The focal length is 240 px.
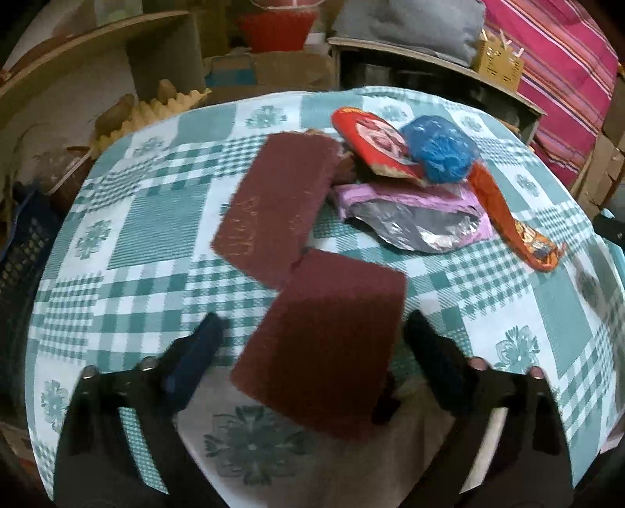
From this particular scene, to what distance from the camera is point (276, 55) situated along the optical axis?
1.475 feet

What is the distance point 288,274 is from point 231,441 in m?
0.090

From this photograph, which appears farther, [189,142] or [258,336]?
[189,142]

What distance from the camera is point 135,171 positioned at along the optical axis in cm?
20.1

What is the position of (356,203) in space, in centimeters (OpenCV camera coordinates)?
(2.7, -2.7, 14.3)

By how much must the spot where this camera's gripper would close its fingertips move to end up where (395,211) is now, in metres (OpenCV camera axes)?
(0.051, -0.057, 0.009)

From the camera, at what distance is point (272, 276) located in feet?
0.393

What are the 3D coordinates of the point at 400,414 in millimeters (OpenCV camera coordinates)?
(41, 78, 88)

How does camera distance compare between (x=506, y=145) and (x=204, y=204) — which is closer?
(x=204, y=204)

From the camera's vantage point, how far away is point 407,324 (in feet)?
0.357

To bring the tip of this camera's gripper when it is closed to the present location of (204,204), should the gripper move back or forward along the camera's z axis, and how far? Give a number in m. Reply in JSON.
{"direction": "forward", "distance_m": 0.038}

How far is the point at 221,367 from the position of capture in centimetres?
10.2

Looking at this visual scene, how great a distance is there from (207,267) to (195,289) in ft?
0.053

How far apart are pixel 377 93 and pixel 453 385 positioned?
1.141 feet

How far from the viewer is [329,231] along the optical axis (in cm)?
15.4

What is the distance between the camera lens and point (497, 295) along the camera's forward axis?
0.405ft

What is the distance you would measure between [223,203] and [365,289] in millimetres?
120

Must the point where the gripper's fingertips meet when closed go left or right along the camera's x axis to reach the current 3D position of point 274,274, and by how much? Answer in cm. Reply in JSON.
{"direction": "left", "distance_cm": 1.9}

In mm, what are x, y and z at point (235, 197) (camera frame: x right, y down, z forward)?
(-46, -31, 138)

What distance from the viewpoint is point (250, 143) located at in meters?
0.220

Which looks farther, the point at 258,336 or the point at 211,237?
the point at 211,237

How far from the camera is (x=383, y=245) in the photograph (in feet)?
0.483

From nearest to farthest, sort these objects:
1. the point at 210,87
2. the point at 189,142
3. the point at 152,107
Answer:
the point at 189,142 < the point at 152,107 < the point at 210,87

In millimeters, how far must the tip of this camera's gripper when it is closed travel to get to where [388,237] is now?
63

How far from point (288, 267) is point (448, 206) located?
0.372 ft

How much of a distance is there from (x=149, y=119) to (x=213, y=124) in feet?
1.134

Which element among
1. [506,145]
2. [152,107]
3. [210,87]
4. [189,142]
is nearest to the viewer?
[189,142]
